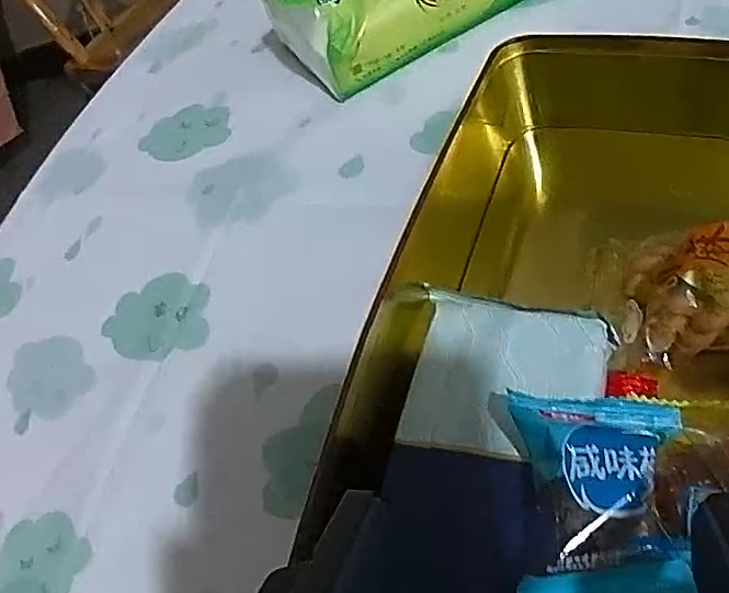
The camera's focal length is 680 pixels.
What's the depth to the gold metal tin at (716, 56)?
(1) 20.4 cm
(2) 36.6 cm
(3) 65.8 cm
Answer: 1
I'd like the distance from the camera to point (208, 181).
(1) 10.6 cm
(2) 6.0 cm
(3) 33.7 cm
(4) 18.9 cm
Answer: 3
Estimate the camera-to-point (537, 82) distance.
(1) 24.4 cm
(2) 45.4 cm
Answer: 1
